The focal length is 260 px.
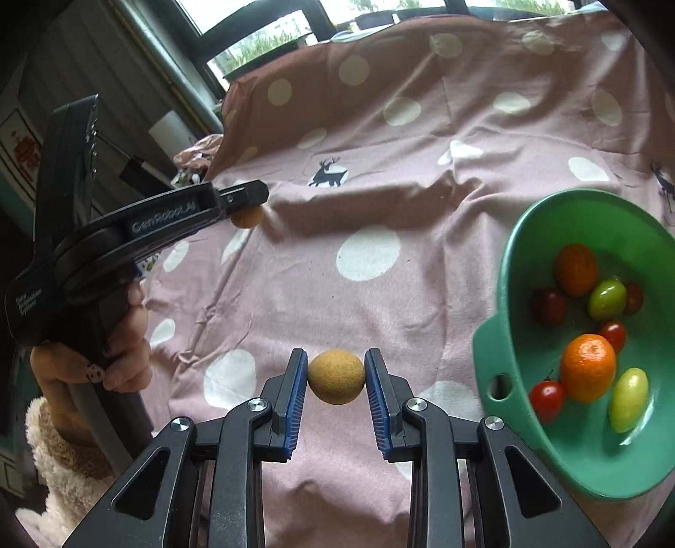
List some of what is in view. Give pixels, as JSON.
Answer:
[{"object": "green plastic bowl", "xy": [511, 303]}]

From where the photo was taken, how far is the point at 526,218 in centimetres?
12.6

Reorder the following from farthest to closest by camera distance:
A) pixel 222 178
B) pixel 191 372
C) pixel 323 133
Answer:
pixel 222 178, pixel 323 133, pixel 191 372

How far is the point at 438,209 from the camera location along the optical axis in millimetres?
240

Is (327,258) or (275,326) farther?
(327,258)

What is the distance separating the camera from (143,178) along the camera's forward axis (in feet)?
3.277

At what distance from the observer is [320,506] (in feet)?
0.400

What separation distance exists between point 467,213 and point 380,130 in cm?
27.6

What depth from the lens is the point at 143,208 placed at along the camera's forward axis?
0.078 meters

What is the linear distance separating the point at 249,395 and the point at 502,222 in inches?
11.20

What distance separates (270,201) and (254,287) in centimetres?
12.3

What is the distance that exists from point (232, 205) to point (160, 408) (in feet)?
0.934

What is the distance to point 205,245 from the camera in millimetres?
410

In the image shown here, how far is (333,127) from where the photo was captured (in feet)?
1.503

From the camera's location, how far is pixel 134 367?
10.7 centimetres

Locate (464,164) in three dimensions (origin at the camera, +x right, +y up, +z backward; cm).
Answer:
(14.2, 13.9, -24.0)

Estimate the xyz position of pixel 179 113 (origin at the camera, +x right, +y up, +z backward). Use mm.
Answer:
(-736, 828, -845)

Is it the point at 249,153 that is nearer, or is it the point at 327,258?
the point at 327,258
